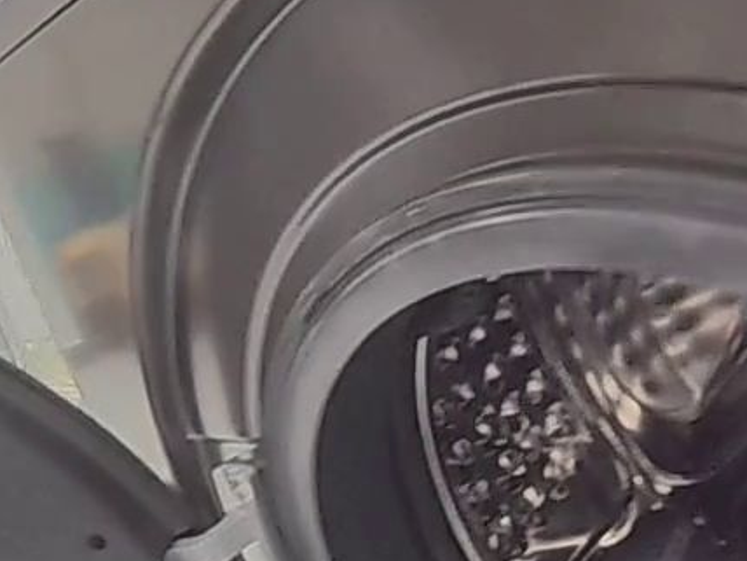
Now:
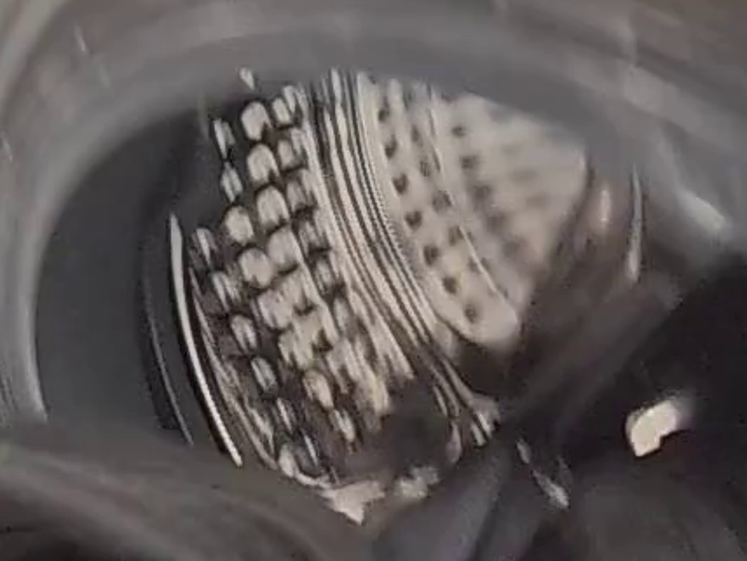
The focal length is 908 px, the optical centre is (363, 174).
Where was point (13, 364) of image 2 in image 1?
[284, 466]
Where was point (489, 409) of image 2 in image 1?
[669, 479]
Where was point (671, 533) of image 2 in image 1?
out of view
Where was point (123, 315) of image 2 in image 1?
[378, 419]
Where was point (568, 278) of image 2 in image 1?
out of view
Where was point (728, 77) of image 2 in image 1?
out of view
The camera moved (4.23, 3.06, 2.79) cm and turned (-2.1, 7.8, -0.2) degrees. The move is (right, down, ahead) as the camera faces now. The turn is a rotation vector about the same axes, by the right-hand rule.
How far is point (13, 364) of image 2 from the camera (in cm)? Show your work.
Same point in image 1: (284, 466)
Lens distortion: too large to triangulate
Depth ≈ 28.2 cm
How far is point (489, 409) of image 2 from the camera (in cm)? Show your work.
Same point in image 1: (669, 479)
Lens distortion: too large to triangulate
Depth ≈ 58.2 cm
